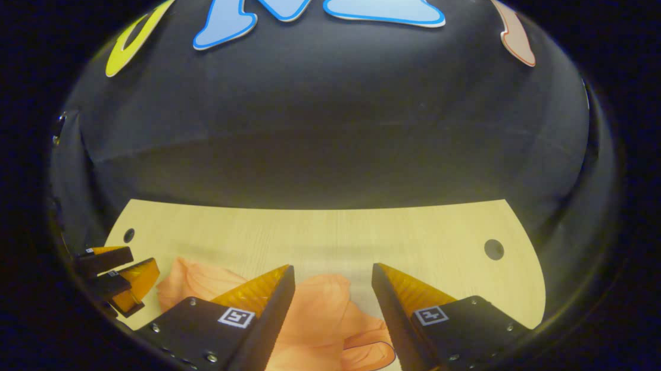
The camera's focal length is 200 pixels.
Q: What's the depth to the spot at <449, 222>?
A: 32.1 cm.
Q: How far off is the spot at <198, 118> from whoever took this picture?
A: 22.0 cm.
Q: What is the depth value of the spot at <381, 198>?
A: 34.6 cm.
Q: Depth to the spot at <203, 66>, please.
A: 16.7 cm.
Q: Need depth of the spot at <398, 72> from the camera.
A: 18.5 cm.
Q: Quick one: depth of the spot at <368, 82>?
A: 19.7 cm.
